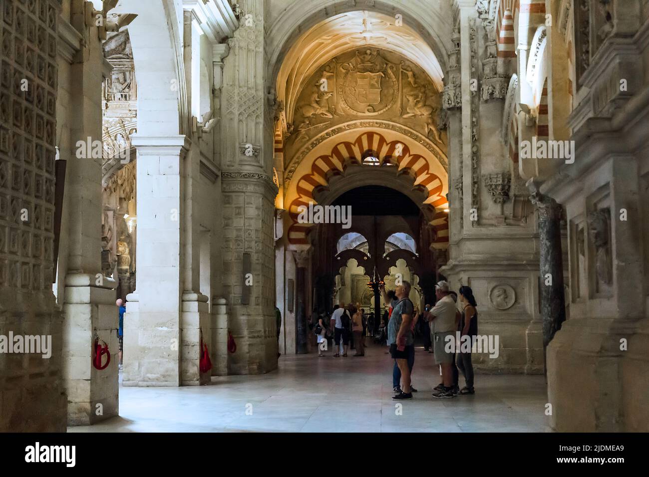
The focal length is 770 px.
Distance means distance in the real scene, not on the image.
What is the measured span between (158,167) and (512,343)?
22.1ft

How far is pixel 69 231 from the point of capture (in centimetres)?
735

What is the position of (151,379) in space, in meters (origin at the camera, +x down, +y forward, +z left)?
(1.99, 10.83, 2.44)

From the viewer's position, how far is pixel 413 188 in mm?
23406

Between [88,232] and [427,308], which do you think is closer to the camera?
[88,232]

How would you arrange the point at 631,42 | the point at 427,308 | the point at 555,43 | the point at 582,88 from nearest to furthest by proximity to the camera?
the point at 631,42 → the point at 582,88 → the point at 555,43 → the point at 427,308

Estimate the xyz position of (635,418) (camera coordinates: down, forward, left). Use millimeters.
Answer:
(1066, 4555, -1841)

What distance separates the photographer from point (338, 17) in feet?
61.8

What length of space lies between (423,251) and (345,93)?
37.1 ft

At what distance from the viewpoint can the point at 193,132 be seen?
38.8 feet

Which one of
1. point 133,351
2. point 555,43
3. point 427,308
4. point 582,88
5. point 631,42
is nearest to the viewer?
point 631,42

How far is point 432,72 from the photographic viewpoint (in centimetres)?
2062

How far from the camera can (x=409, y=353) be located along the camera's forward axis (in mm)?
8844

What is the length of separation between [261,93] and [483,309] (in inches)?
223

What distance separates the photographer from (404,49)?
2083cm

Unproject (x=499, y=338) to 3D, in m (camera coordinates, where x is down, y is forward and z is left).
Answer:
(1.75, 13.45, -3.07)

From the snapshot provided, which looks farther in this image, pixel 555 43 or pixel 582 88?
pixel 555 43

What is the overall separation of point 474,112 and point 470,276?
10.2 feet

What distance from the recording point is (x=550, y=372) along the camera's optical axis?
5883mm

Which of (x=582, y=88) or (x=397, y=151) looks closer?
(x=582, y=88)

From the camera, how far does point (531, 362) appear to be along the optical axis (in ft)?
43.2

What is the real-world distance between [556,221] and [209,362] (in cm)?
543

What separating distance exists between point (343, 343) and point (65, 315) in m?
12.3
